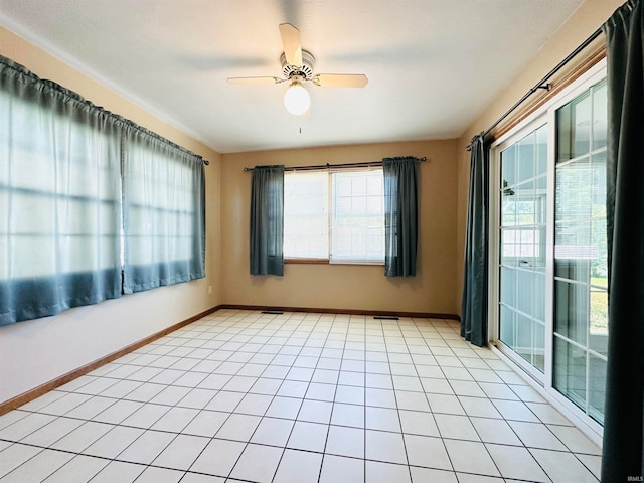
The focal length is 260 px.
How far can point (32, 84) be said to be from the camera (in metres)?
1.82

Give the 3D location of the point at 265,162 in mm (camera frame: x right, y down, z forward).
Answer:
(-923, -1283, 4254)

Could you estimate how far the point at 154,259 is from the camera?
2.89 m

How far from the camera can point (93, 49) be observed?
78.1 inches

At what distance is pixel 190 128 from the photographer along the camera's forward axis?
3.44 m

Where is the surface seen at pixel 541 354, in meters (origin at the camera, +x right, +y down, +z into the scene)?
(1.74, 0.90, 2.07)

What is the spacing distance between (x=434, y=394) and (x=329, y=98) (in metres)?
2.76

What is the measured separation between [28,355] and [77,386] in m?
0.41

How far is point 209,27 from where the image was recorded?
5.78 ft

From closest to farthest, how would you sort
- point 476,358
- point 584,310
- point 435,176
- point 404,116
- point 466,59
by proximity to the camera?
point 584,310 < point 466,59 < point 476,358 < point 404,116 < point 435,176

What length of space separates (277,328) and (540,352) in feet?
8.84

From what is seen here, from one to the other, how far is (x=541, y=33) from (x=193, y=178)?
3.79 m

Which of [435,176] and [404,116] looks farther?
[435,176]

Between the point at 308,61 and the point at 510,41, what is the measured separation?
1474 mm

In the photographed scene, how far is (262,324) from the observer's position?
141 inches

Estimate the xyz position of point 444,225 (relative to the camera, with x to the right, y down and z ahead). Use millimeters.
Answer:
(1756, -224, 3762)

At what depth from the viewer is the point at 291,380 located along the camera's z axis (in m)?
2.12

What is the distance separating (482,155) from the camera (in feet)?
9.07

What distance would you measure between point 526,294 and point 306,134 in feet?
10.1

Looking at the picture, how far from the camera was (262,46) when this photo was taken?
1935 millimetres

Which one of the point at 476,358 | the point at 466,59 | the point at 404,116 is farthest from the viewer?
the point at 404,116

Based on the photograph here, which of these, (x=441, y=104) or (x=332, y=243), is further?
(x=332, y=243)
